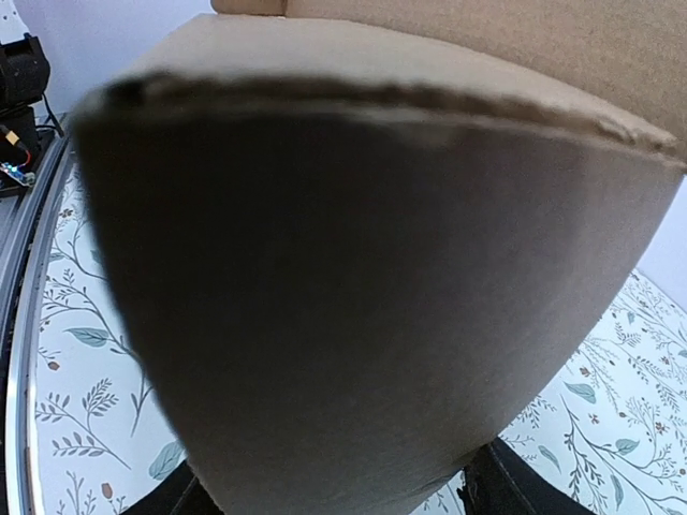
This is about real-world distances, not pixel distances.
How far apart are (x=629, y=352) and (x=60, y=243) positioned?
54.5 cm

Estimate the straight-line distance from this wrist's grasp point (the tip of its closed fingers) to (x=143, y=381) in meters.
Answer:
0.148

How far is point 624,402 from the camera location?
23.1 centimetres

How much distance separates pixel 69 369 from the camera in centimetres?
16.8

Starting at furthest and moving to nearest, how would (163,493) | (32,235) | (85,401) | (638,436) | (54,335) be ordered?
(32,235) → (638,436) → (54,335) → (85,401) → (163,493)

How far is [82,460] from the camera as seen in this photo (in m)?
0.131

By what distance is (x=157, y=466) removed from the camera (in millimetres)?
144

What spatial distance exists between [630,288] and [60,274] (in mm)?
634

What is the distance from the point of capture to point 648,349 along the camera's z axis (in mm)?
296

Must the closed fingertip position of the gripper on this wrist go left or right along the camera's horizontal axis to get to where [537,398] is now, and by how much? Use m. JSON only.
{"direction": "right", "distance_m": 0.138}

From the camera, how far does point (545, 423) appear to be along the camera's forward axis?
21.0 centimetres

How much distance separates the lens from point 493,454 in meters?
0.076

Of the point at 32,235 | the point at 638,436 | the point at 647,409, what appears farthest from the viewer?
the point at 32,235

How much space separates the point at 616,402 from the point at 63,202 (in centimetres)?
54.5

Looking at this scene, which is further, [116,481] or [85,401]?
[85,401]

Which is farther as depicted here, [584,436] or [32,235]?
[32,235]

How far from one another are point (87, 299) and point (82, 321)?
0.021 meters

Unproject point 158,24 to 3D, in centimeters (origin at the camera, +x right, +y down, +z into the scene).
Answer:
(-31.8, -39.4, 48.1)

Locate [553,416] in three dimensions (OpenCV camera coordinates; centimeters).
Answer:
(14.9, 11.5, 21.5)

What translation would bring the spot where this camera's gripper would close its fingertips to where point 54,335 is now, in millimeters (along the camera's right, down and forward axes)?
(-191, -1, 89)

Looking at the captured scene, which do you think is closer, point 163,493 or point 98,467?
point 163,493

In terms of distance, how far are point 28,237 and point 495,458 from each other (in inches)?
15.02

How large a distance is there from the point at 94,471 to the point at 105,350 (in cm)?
7.9

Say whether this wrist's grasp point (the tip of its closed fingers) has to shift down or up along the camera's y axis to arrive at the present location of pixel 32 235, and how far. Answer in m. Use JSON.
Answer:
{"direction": "up", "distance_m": 0.072}

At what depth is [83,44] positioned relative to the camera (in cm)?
43.8

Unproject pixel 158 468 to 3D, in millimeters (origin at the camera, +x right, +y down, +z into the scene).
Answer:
(-92, 105, 144)

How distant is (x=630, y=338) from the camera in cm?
30.4
